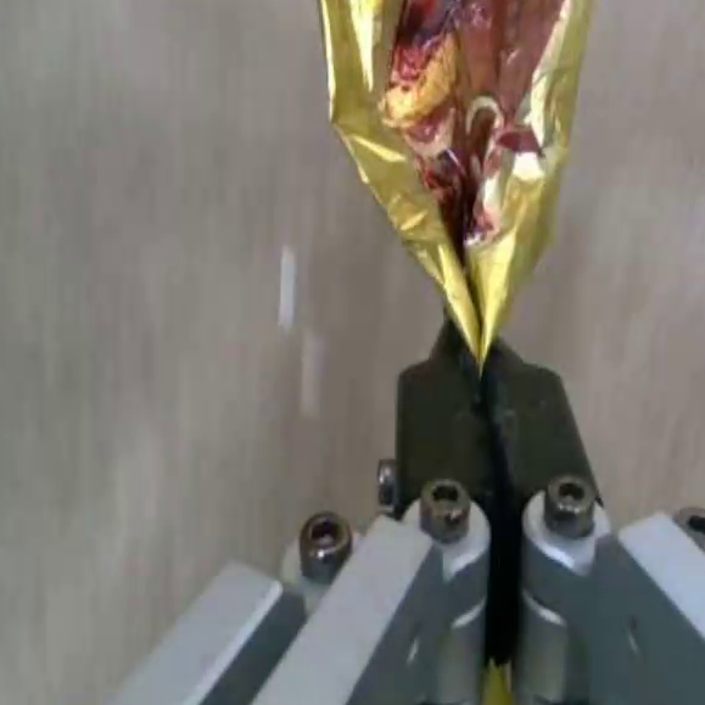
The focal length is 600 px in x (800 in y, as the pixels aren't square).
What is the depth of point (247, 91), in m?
0.268
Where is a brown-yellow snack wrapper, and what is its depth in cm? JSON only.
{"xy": [391, 118], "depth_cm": 13.7}
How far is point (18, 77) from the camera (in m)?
0.262
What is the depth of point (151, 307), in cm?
22.2
